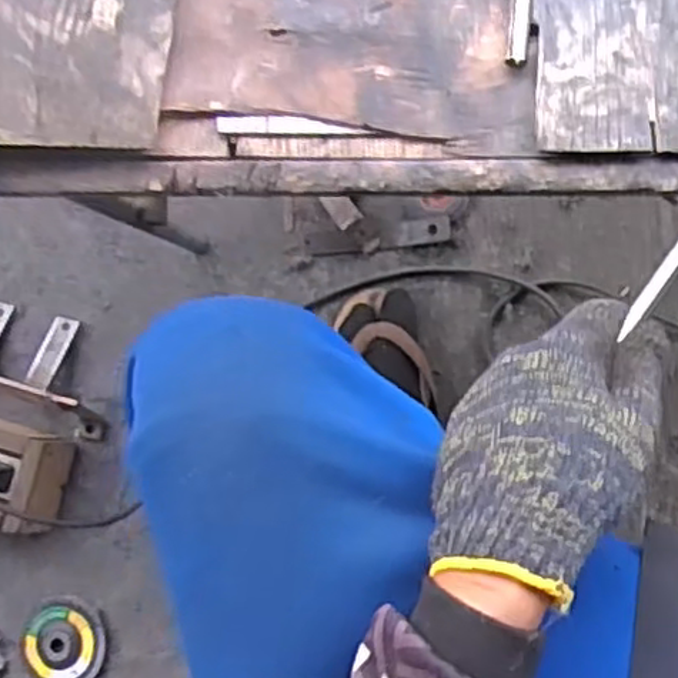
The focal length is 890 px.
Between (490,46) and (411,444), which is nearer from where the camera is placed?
(411,444)

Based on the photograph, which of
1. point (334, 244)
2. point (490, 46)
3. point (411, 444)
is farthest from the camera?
point (334, 244)

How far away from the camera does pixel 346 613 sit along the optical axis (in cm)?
40.1

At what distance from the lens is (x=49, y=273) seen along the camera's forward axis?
0.96 metres

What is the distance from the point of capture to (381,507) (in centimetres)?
40.7

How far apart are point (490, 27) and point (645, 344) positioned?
8.62 inches

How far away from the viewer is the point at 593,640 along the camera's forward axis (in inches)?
15.22

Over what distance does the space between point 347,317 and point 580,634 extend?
1.698 feet

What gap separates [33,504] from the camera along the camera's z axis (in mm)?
906

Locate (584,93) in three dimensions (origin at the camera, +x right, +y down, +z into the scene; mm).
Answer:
(135, -134, 475)

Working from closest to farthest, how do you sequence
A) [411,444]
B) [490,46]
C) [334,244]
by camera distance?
[411,444] → [490,46] → [334,244]

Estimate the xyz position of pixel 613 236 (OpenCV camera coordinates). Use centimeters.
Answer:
(26.6, -10.0, 83.0)

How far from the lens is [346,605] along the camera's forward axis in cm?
40.1

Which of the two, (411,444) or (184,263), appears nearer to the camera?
(411,444)

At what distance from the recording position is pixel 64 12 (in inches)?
20.93

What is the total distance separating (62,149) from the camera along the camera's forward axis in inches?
21.05

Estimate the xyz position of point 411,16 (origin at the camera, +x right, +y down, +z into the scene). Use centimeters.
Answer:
(4.4, -18.0, 50.6)

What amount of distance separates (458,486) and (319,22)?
28.7 centimetres

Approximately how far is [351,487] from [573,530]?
0.11 meters

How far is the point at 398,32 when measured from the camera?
1.662 feet

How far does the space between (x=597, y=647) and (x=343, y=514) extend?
130mm

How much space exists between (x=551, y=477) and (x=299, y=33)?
30.5 cm
